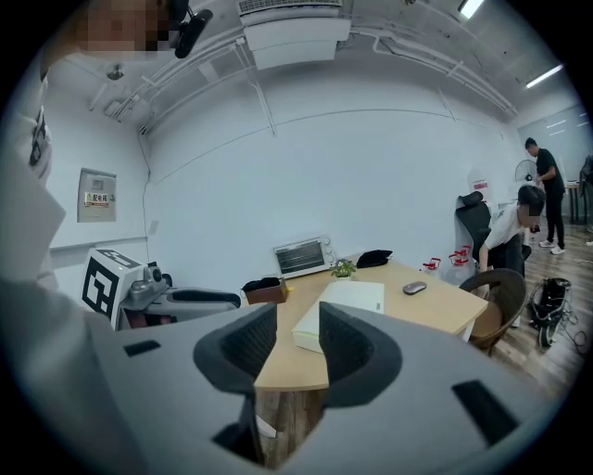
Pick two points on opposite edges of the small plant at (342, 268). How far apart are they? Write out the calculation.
Physical size ≈ 11.3 cm
Edge pixels: (332, 268), (355, 268)
Apparent size = 355 − 332 = 23 px
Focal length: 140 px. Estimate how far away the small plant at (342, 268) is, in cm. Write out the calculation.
Distance from the camera = focal length × physical size ÷ apparent size = 140 × 11.3 ÷ 23 = 68.8 cm
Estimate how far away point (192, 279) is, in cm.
129.6
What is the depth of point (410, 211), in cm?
113.1
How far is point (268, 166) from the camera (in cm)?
117.6
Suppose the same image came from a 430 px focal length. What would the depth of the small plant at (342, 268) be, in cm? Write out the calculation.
Distance from the camera = focal length × physical size ÷ apparent size = 430 × 11.3 ÷ 23 = 211.3 cm
